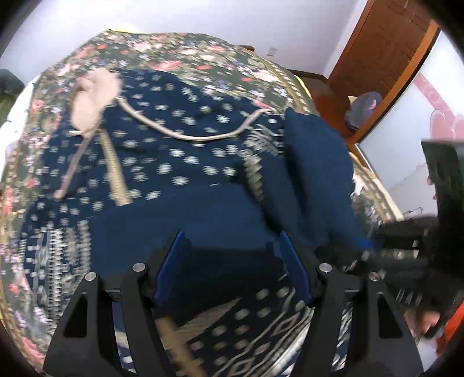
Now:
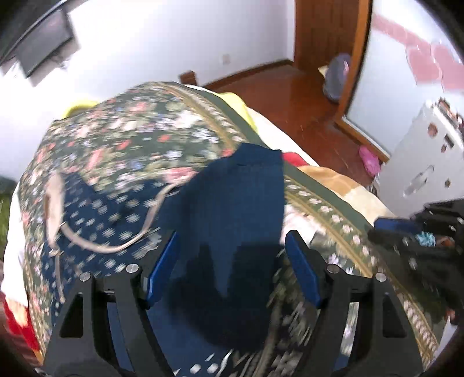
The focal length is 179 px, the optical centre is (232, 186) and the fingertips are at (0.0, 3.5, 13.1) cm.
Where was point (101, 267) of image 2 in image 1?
[162, 154]
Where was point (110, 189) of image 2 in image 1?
[201, 88]
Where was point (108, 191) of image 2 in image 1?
[199, 88]
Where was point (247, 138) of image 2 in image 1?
[312, 112]
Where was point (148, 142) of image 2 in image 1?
[231, 76]
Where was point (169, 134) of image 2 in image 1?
[250, 78]
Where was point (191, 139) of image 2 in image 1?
[272, 91]
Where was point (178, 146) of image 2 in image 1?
[261, 90]
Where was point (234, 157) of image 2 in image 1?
[308, 117]
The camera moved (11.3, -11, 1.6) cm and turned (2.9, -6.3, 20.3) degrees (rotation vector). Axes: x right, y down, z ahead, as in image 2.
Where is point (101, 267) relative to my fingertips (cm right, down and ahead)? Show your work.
Same point in image 1: (162, 154)
Lens distortion: too large to triangulate
Depth ≈ 17.6 cm
Right of the camera ≈ -17.8 cm
Down from the camera ≈ 11.0 cm
Offset = (right, down, depth) - fingertips = (-17.8, 11.0, 17.6) - (0.0, 3.5, 13.1) = (-17.8, 7.5, 4.5) cm
Between the fingers? no
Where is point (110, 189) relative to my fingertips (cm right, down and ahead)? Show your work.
Same point in image 1: (201, 88)
Lens distortion: too large to triangulate
Depth ≈ 22.6 cm
Right of the camera ≈ -18.6 cm
Down from the camera ≈ 0.4 cm
Offset = (right, down, depth) - fingertips = (-18.6, 0.4, 22.6) - (0.0, 3.5, 13.1) = (-18.6, -3.1, 9.5) cm
Between the fingers? no
